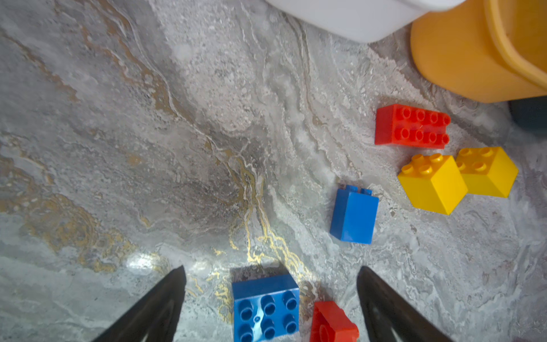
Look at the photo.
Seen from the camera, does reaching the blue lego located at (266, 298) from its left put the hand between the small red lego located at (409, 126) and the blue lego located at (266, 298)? no
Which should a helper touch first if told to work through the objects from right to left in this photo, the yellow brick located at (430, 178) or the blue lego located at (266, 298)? the yellow brick
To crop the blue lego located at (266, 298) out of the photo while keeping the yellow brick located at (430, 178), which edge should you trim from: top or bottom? bottom
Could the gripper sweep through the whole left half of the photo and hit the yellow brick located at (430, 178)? no
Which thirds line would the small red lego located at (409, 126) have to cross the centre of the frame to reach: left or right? left
